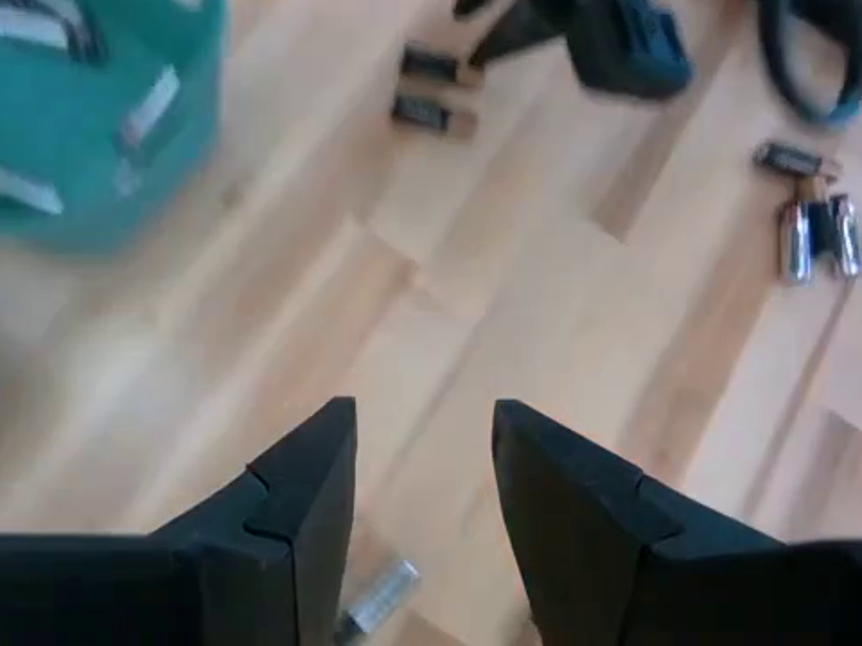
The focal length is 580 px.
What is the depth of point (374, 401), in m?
0.291
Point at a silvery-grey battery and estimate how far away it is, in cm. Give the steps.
Pixel: (850, 253)
Opposite edges: (838, 196), (853, 277)
Span in pixels = √((853 − 838)² + (277 − 196)²) = 82 px
True span ≈ 4.9 cm
Distance = focal length × true span ÷ span in pixels = 580 × 4.9 ÷ 82 = 34.7 cm
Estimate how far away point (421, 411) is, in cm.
29.3
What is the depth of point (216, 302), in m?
0.290
